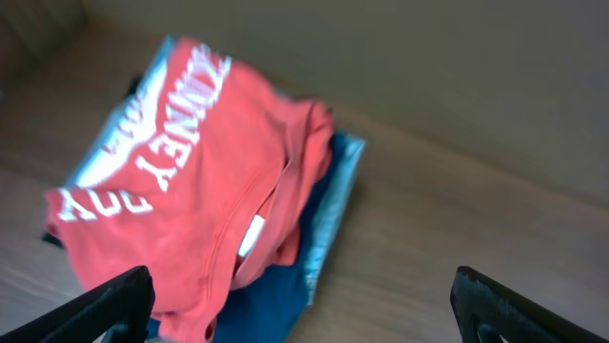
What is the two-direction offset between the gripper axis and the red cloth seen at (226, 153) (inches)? left: 2.7 in, down: 1.3 in
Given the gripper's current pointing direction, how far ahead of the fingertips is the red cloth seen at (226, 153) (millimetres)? 181 mm
